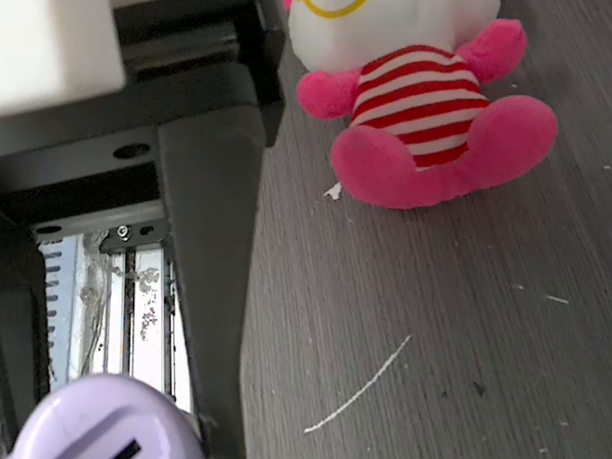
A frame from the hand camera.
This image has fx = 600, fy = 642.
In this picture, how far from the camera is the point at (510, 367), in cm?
38.1 cm
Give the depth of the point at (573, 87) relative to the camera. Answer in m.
0.440 m
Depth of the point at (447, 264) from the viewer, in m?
0.407 m
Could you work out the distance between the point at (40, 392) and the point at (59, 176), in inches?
2.0 in
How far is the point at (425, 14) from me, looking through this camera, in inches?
15.3 in
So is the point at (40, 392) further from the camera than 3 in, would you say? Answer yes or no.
yes
